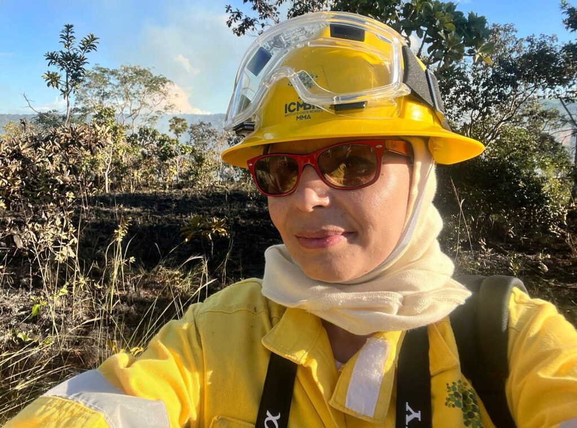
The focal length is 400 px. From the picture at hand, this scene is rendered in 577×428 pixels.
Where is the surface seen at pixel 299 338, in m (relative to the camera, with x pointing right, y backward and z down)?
(0.03, -1.18, 0.37)

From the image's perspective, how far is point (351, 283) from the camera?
3.90ft

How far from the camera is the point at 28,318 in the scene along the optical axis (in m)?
3.82

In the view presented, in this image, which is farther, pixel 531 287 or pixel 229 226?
pixel 229 226

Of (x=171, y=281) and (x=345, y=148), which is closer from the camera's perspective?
(x=345, y=148)

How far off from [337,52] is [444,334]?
0.91m

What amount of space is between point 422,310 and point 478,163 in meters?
5.42

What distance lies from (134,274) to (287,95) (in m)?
4.40

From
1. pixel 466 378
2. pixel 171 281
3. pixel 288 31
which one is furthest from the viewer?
pixel 171 281

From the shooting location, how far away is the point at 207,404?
45.1 inches

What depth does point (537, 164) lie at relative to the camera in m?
5.91

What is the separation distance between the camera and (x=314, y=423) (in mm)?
1100

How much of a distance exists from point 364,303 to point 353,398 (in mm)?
252

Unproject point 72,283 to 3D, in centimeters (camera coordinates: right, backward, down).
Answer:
(-219, -405, 70)

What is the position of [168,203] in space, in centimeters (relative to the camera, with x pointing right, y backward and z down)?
(-286, -955, -24)

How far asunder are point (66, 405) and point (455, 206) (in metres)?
5.99

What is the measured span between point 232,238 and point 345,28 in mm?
5211

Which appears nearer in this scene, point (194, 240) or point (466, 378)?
point (466, 378)

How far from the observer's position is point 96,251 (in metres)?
5.75

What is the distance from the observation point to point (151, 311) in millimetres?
3986

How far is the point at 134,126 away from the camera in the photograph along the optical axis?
26.0m

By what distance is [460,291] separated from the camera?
113 centimetres

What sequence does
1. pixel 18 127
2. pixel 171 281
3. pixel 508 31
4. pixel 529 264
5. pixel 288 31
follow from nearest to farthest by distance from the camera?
pixel 288 31
pixel 171 281
pixel 529 264
pixel 508 31
pixel 18 127
